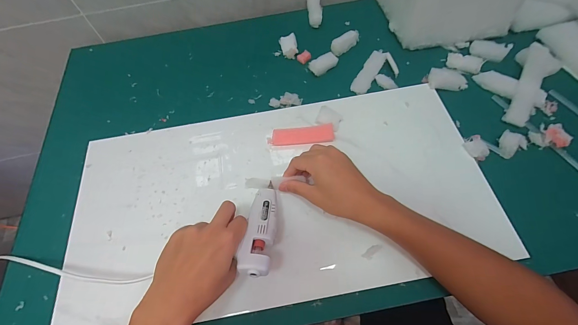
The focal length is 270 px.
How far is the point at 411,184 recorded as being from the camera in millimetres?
398

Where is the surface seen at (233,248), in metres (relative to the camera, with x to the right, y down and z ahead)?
(-0.061, 0.095, 0.300)

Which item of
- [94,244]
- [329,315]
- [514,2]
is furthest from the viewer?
[514,2]

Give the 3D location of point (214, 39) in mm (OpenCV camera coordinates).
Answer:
(-159, -262, 580)

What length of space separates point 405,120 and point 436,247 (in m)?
0.225

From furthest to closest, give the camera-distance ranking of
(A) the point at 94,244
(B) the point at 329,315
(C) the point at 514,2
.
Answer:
1. (C) the point at 514,2
2. (A) the point at 94,244
3. (B) the point at 329,315

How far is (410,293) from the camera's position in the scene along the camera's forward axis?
33.6cm

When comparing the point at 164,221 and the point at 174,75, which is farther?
the point at 174,75

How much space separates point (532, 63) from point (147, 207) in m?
0.661

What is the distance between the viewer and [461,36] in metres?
0.512

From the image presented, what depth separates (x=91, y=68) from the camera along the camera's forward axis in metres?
0.560

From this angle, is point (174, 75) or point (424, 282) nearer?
point (424, 282)

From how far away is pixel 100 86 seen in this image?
1.749 ft

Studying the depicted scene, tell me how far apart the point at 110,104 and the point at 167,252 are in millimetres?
364

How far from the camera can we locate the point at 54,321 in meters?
0.338

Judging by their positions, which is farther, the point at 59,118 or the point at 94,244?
the point at 59,118

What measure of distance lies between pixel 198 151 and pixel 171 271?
21.5cm

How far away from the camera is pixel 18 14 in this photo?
0.565m

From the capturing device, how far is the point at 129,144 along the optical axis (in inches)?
18.09

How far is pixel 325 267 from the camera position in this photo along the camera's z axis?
0.353 m

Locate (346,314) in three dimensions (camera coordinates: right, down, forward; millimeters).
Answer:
(70, 185, 330)

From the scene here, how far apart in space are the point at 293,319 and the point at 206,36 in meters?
0.562

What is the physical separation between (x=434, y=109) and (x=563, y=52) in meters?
0.306
